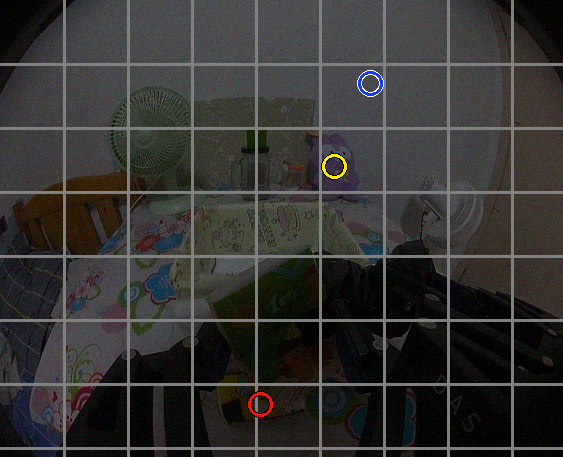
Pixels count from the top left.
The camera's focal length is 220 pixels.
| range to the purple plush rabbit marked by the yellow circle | 561 millimeters |
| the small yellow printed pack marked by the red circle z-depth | 149 millimeters |
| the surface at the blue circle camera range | 525 millimeters |
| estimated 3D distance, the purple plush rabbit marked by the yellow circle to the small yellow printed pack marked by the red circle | 568 millimeters |
